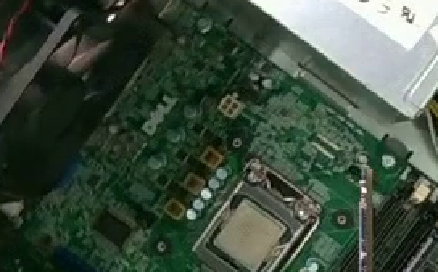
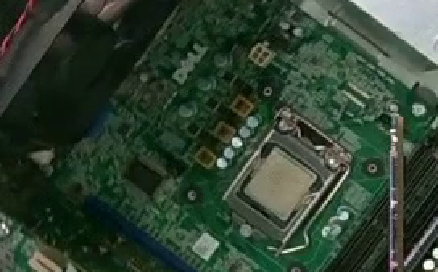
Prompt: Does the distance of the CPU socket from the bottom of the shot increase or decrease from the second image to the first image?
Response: decrease

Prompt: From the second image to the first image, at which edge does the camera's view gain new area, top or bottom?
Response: top

